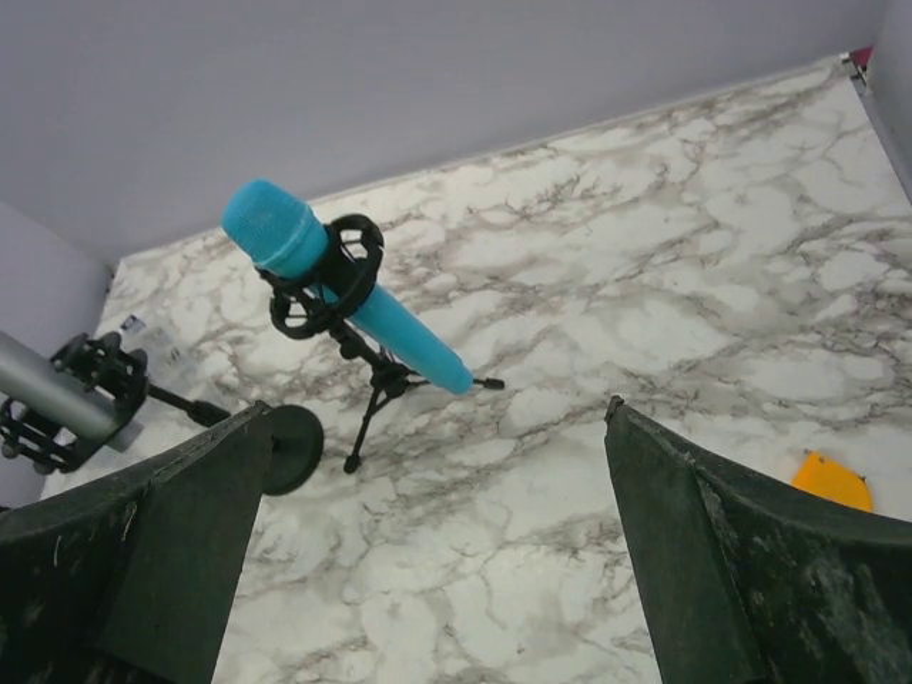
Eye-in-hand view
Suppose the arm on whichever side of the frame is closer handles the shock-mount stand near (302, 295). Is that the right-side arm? no
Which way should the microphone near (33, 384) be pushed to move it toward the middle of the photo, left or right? right
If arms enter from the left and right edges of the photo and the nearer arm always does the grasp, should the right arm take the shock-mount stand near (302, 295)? no
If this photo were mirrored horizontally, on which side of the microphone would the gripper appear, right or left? left
